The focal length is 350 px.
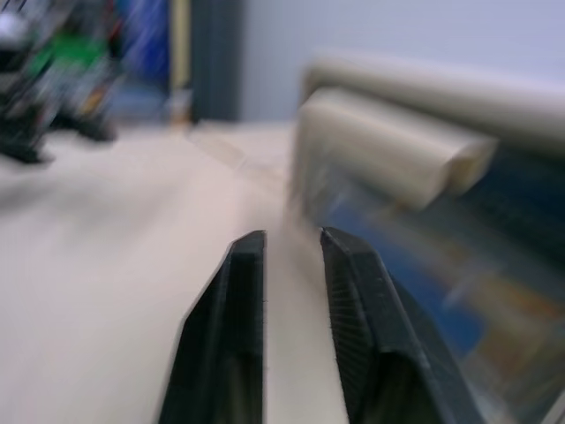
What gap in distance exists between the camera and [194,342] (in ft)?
0.202

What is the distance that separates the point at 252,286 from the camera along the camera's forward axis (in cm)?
6.5

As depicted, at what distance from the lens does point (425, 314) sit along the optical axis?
0.065 m

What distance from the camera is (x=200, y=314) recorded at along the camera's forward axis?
0.066m

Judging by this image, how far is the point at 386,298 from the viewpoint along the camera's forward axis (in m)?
0.064

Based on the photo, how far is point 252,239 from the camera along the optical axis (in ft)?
0.266
